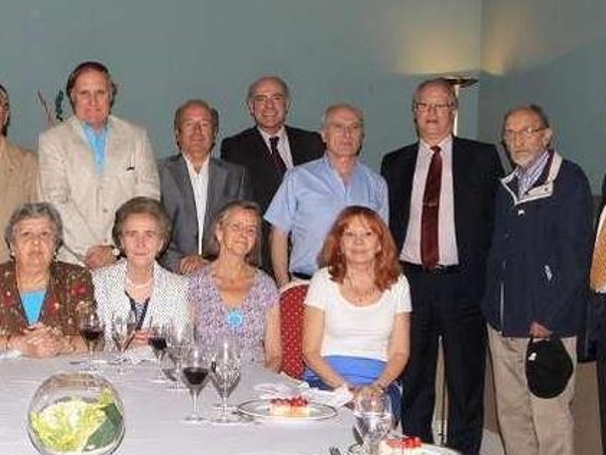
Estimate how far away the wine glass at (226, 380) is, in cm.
297.5
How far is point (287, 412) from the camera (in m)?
2.975
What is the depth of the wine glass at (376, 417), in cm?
250.0
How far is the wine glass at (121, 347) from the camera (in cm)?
356.1
